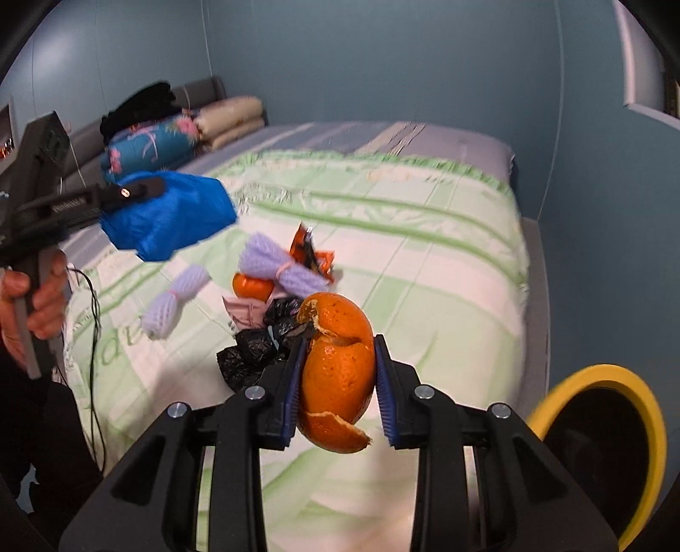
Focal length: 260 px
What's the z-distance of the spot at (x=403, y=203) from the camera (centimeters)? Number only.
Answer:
48
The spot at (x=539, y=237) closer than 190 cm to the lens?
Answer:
Yes.
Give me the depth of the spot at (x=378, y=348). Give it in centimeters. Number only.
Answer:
11
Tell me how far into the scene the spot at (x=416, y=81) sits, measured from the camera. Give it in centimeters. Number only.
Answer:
116
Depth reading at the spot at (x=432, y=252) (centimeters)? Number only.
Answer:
36
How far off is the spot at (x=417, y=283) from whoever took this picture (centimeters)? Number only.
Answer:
32
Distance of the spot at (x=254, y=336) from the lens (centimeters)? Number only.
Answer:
27
